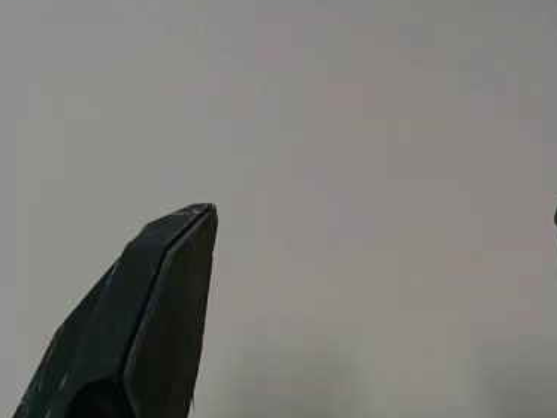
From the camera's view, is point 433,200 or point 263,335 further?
point 433,200

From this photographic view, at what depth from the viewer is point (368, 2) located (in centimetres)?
40.2

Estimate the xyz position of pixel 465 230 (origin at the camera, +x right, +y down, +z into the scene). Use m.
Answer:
(0.077, 0.009, 0.237)

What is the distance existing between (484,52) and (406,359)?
0.24 m

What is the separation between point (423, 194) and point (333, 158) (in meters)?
0.04

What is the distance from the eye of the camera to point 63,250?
219 mm

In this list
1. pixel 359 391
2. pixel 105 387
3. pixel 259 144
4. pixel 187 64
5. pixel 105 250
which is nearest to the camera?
pixel 105 387

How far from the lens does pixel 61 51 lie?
322mm

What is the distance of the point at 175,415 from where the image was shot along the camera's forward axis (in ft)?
0.32

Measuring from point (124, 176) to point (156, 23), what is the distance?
14.2 cm

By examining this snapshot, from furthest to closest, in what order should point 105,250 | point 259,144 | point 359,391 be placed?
point 259,144 > point 105,250 > point 359,391

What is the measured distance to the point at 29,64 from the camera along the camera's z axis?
0.31 meters

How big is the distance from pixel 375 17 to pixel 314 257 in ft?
0.73

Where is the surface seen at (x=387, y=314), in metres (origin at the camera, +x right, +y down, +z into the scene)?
(0.038, 0.037, 0.204)

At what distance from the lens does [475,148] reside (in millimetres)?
280

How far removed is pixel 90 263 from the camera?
0.707 ft

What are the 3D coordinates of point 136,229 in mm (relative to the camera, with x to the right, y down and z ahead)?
(-53, 7, 228)

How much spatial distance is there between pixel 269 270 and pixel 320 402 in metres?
0.05

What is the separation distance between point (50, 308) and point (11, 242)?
3.5 cm

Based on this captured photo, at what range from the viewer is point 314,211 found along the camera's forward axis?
241mm

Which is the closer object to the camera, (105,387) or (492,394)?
(105,387)

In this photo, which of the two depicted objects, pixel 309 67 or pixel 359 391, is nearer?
pixel 359 391

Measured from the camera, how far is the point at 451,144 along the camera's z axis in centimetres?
28.2
